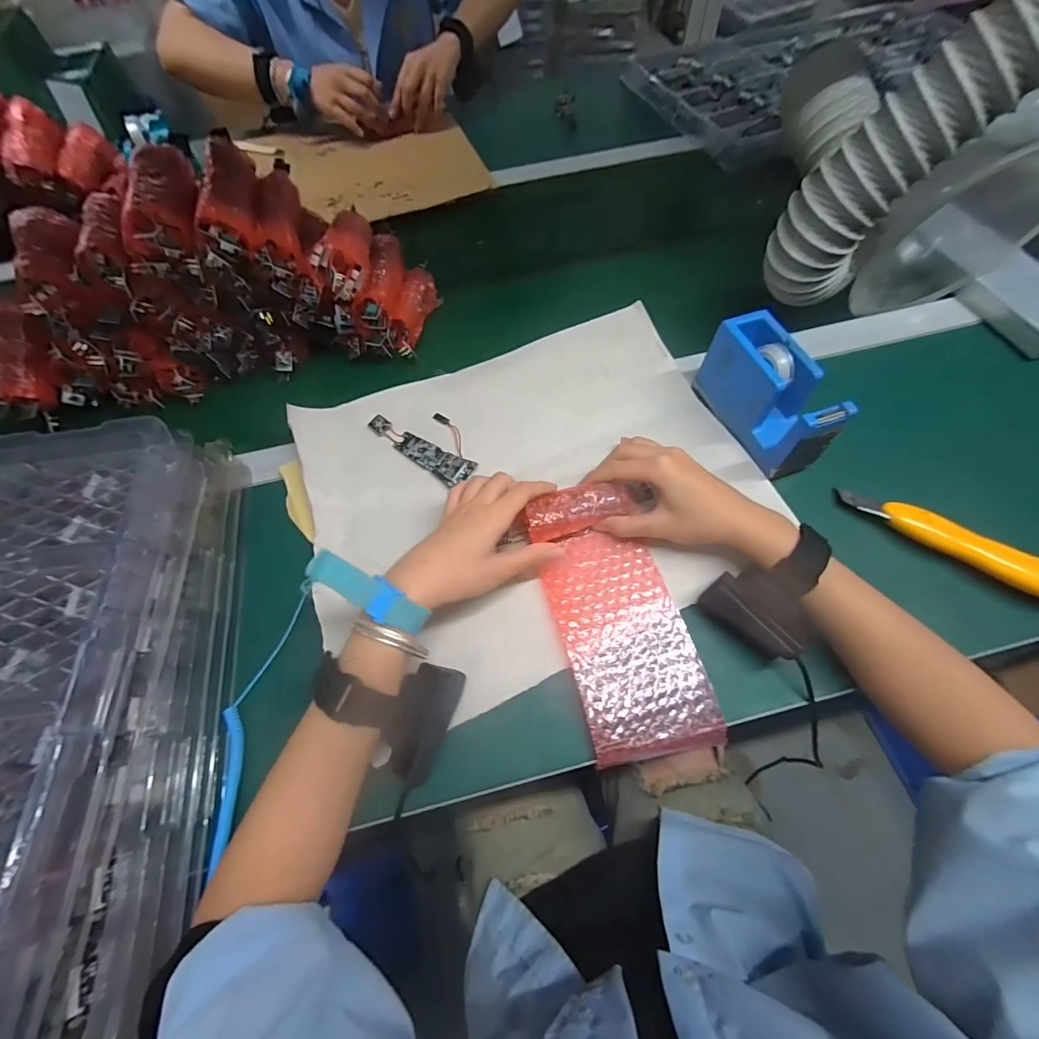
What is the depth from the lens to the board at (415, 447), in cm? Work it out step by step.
Edges: (367, 423), (470, 477)
Physical span across the view ≈ 11.2 cm
Apparent span = sqrt((470 - 367)^2 + (477 - 423)^2) = 116 px
Focal length ≈ 440 px
Depth = focal length * physical span / apparent span = 440 * 11.2 / 116 = 42.5 cm
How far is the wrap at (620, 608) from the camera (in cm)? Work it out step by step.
Edges: (577, 485), (666, 756)
Physical span across the view ≈ 22.0 cm
Apparent span = sqrt((666 - 577)^2 + (756 - 485)^2) = 285 px
Depth = focal length * physical span / apparent span = 440 * 22.0 / 285 = 34.0 cm
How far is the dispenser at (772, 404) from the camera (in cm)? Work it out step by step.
Edges: (714, 335), (822, 453)
Physical span across the view ≈ 14.3 cm
Apparent span = sqrt((822 - 714)^2 + (453 - 335)^2) = 160 px
Depth = focal length * physical span / apparent span = 440 * 14.3 / 160 = 39.3 cm
